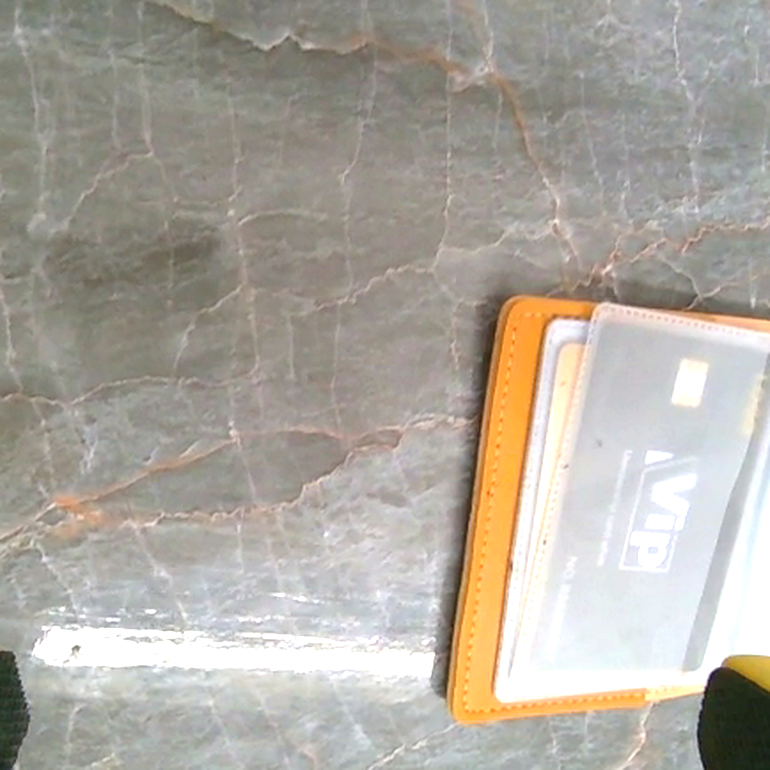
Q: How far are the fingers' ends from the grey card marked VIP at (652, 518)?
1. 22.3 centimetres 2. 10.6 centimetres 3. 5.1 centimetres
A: 2
